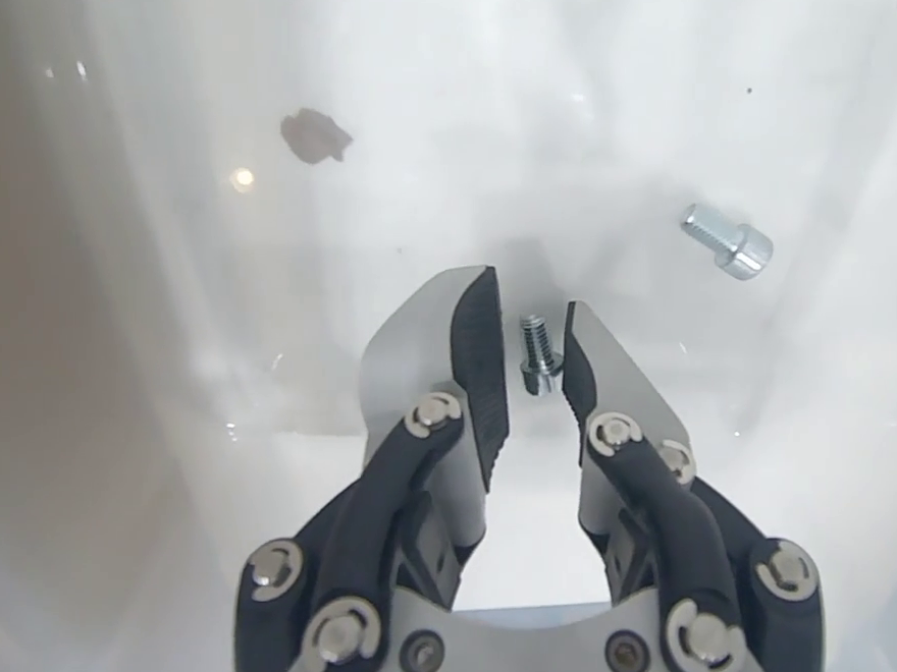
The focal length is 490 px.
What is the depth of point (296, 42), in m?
0.10
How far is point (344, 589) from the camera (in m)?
0.07
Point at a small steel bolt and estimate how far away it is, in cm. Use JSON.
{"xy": [539, 356], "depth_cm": 13.8}
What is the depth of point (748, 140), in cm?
11.5
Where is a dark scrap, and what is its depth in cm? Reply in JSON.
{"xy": [313, 136], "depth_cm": 10.6}
